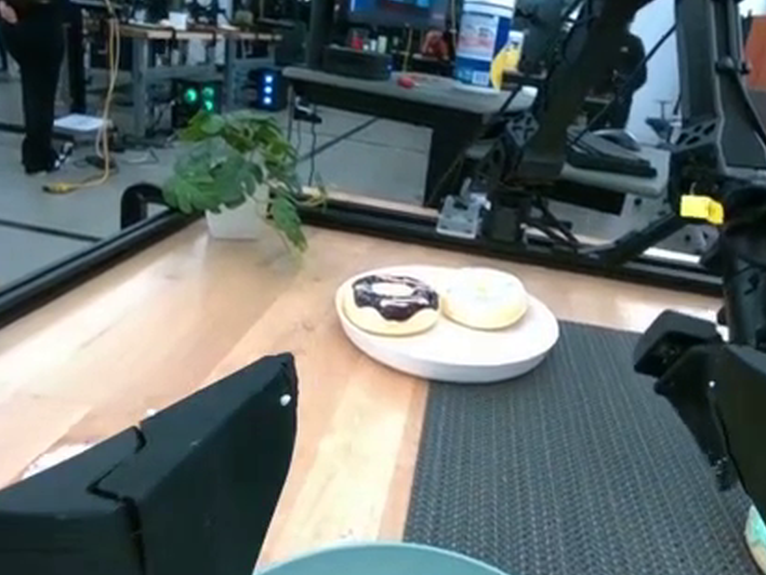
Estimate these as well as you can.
Prompt: Judging by the photo, are the gripper fingertips left of the teal plate near (376, 559) or right of it?
Response: right

Prompt: From the white donut near (484, 302) to the teal plate near (376, 559): what is the 3D move in camera-relative left/right, up/down and forward/back?
Response: left by 66mm, then down by 102mm, then back by 250mm

